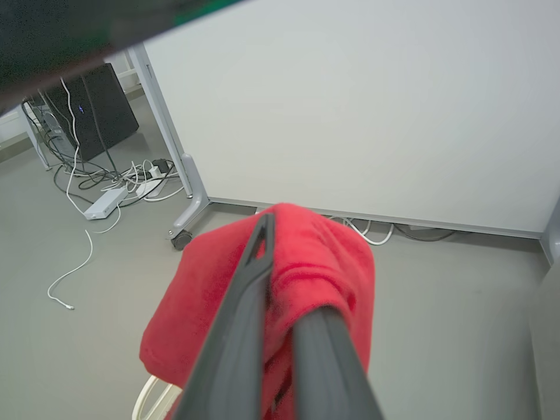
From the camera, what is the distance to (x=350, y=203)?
29.85 inches

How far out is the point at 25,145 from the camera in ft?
7.219

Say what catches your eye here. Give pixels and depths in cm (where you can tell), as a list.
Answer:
- dark box (97,111): 176.6 cm
- red cloth (318,256)

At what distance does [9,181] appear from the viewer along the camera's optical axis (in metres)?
1.713

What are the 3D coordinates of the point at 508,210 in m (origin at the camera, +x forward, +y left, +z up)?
(0.604, -0.497, -0.001)

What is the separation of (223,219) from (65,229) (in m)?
0.675

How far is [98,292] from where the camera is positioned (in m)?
0.810

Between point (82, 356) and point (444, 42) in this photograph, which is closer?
point (444, 42)

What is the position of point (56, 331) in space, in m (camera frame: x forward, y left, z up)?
(0.719, 0.581, -0.317)

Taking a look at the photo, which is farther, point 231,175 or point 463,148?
point 231,175

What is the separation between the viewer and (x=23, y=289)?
2.872 feet

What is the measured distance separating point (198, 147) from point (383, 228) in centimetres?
59.6

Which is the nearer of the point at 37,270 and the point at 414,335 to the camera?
the point at 414,335

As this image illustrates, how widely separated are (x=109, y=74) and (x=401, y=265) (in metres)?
2.076

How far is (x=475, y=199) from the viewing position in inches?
24.36

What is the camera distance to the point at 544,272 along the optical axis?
614 millimetres

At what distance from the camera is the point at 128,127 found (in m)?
2.024

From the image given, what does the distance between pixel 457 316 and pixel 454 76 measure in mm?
470
